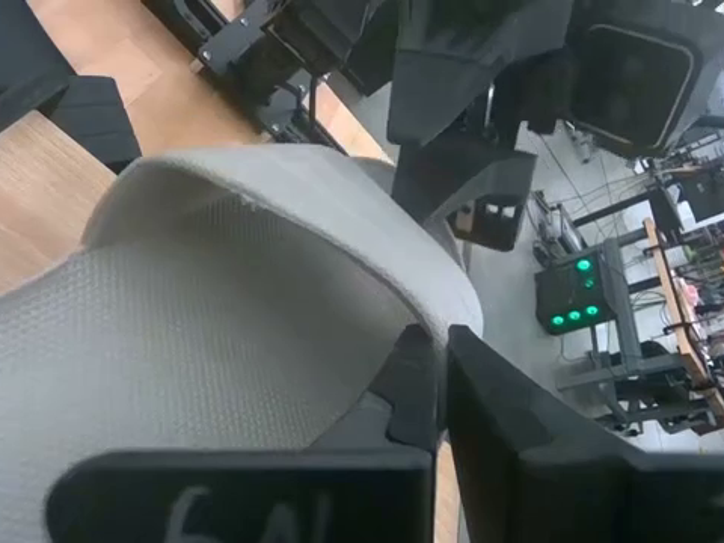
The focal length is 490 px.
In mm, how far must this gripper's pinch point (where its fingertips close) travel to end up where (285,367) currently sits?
53

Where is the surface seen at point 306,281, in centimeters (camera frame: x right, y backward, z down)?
(-1.7, -15.1, 0.3)

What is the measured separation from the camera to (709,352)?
3.366 meters

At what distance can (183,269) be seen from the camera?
0.148m

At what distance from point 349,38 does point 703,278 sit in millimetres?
4003

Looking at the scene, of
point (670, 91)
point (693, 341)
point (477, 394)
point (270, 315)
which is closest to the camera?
point (477, 394)

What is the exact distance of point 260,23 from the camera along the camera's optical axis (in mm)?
619

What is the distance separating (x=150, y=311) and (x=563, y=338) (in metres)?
3.999

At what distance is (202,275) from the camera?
14.9 centimetres

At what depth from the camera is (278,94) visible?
60.0cm

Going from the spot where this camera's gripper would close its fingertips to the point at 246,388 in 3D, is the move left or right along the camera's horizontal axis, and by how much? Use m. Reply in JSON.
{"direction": "left", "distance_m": 0.047}

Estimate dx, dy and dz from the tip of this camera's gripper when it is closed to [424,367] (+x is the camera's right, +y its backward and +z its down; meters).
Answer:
(-0.004, 0.028, -0.002)

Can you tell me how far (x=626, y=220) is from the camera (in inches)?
161.50

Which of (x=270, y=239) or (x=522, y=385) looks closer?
(x=522, y=385)

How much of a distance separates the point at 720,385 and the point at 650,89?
393.5 cm

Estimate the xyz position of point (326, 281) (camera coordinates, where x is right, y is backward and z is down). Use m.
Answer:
(-0.011, -0.150, 0.003)

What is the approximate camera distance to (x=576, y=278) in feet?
11.815

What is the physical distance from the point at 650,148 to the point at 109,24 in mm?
503

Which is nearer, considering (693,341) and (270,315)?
(270,315)

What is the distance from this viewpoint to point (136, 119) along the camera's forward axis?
47.3 cm

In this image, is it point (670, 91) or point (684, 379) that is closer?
point (670, 91)

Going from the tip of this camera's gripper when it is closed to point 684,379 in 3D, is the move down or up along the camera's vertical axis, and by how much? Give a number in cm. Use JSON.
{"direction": "down", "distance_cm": 70.3}

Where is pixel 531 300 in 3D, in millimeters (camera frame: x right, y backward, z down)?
(1255, -3570, 217)

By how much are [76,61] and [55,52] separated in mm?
52

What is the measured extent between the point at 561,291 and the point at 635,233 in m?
0.898

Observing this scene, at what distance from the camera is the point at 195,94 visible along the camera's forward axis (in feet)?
1.780

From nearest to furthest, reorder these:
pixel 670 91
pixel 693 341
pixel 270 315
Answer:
pixel 270 315, pixel 670 91, pixel 693 341
